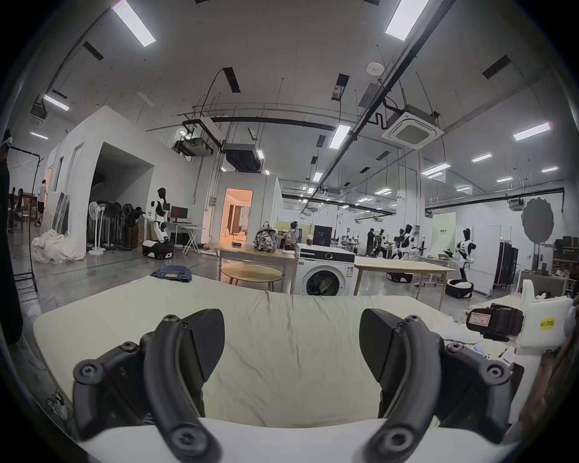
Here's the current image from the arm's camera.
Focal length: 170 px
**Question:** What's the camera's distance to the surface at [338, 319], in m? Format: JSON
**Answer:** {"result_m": 0.815}

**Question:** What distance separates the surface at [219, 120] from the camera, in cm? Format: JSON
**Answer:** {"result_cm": 376.2}

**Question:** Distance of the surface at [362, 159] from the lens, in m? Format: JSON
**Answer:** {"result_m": 8.039}

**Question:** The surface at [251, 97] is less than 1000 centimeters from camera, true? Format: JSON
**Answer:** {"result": true}

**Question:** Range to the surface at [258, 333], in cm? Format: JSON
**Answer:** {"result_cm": 61.9}

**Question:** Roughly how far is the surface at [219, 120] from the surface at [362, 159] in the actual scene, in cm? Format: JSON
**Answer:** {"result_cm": 716.3}

